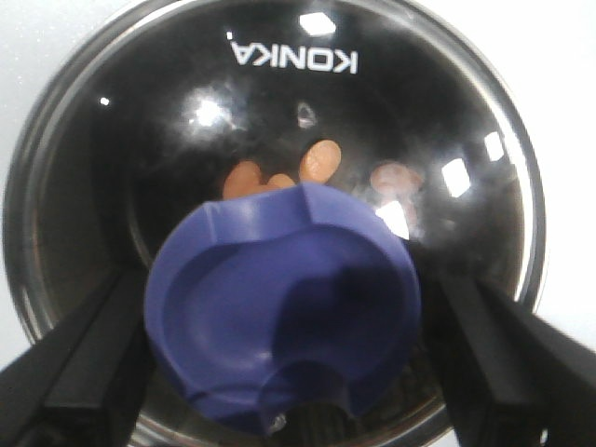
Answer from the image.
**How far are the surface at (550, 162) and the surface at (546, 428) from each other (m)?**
Somewhere around 0.197 m.

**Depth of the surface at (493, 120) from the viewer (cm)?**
15.5 cm or so.

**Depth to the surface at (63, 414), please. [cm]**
Depth: 7.0 cm.

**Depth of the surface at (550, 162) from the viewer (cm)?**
I'd estimate 23.9 cm.

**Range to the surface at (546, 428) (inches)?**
2.9 in, roughly.

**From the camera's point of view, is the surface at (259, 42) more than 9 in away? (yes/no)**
no

